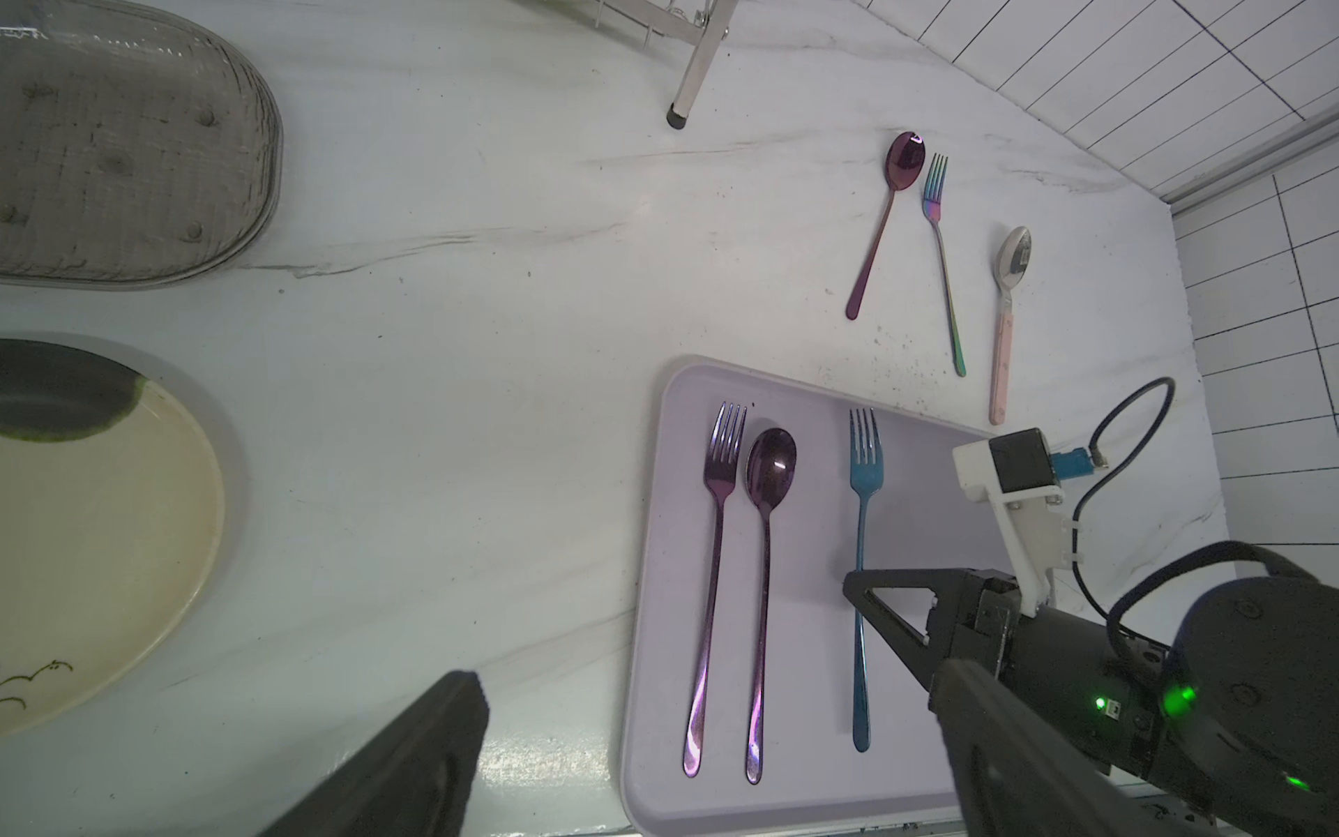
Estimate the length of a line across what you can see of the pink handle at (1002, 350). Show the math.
Physical size ≈ 12.1 cm
Edges: (996, 424), (1006, 309)
Apparent size = sqrt((1006 - 996)^2 + (424 - 309)^2) = 115 px
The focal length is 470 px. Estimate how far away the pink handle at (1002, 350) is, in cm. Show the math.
Distance from the camera = focal length * physical size / apparent size = 470 * 12.1 / 115 = 49.5 cm
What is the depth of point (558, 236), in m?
0.317
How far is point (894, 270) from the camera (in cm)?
43.9
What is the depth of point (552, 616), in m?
0.271
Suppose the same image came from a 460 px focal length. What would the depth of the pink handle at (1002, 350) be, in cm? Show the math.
Distance from the camera = focal length * physical size / apparent size = 460 * 12.1 / 115 = 48.4 cm
